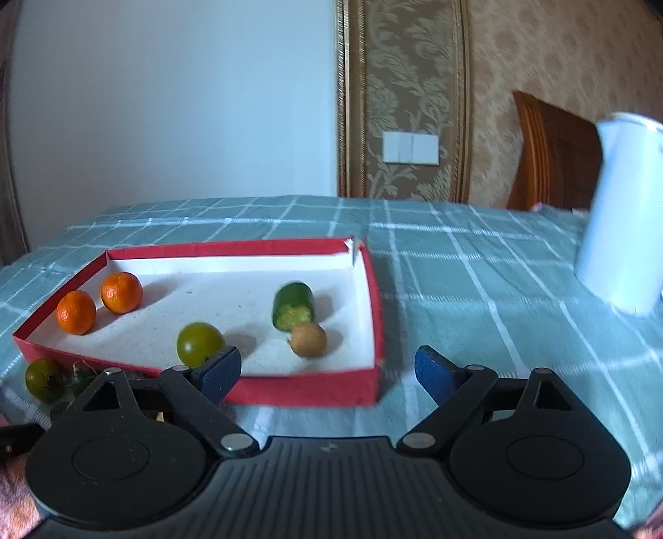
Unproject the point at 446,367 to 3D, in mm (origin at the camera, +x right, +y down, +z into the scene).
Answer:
(42, 33, 103)

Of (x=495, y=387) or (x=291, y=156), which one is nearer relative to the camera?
(x=495, y=387)

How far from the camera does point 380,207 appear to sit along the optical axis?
56.6cm

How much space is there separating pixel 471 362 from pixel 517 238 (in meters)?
0.33

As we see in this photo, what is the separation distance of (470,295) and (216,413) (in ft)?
0.92

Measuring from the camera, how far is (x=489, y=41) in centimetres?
71.3

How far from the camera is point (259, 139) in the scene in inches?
32.82

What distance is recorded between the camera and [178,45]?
656 millimetres

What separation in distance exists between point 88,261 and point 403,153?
80.4cm

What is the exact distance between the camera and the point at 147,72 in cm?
67.5

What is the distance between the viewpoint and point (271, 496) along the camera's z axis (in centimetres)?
4.1

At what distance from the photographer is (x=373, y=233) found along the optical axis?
1.440ft

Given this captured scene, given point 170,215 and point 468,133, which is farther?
point 468,133

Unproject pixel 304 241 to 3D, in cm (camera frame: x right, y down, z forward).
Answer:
(-2.6, -3.7, 32.6)

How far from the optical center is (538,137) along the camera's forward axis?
0.79 metres

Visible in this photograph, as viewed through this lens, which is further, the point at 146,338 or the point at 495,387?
the point at 146,338

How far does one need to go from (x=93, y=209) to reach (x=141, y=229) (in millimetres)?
596

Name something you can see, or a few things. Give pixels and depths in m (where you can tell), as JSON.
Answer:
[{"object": "green tomato", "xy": [200, 343], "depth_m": 0.188}, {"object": "red box", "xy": [375, 315], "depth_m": 0.211}, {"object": "white kettle", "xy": [622, 212]}, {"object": "small brown fruit", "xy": [308, 339], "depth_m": 0.205}]
